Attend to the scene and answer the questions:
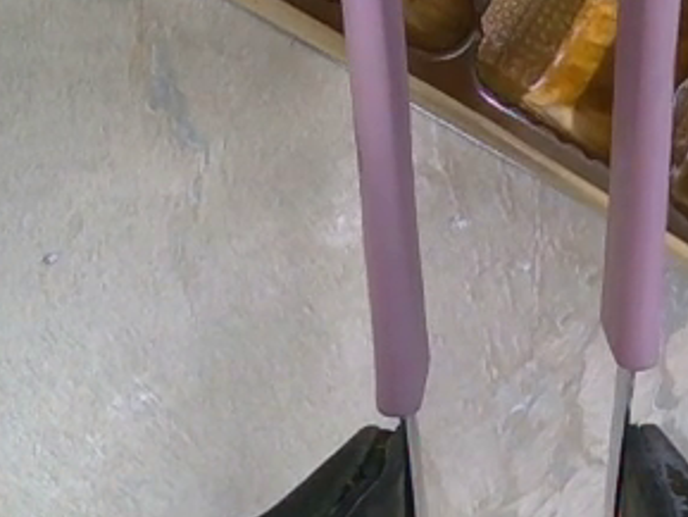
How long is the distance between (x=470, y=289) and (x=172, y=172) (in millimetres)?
67

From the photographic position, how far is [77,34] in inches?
7.58

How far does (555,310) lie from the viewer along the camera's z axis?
0.234 m

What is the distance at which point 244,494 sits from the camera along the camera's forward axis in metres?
0.229

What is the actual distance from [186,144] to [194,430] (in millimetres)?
60

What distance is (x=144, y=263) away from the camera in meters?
0.208

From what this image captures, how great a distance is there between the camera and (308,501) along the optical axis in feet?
0.363

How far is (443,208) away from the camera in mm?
219

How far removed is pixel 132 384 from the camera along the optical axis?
0.215 meters

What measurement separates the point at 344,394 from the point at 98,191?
0.216 feet

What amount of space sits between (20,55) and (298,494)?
0.110 m

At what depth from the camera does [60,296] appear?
206 millimetres

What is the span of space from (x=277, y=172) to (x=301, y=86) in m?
0.017

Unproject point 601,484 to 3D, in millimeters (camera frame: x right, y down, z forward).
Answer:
(65, 58, 254)

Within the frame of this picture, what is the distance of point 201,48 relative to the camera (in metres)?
0.198

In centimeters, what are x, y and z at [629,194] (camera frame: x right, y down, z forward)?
(3.3, -0.8, 11.5)

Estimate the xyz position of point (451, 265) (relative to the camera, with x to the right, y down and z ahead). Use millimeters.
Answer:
(24, 2, 224)

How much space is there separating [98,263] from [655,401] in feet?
0.445
